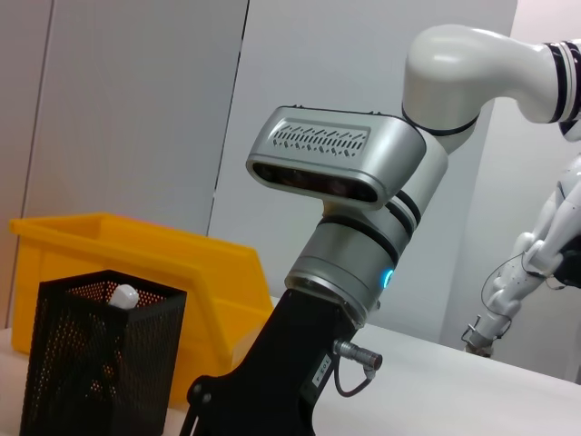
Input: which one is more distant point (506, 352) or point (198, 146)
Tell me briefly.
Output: Seen from the camera, of point (506, 352) and point (198, 146) the further one is point (506, 352).
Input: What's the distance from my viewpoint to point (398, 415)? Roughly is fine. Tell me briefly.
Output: The camera sees point (398, 415) at a depth of 0.53 metres.
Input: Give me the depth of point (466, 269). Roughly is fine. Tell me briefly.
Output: Point (466, 269) appears at a camera distance of 2.62 metres.
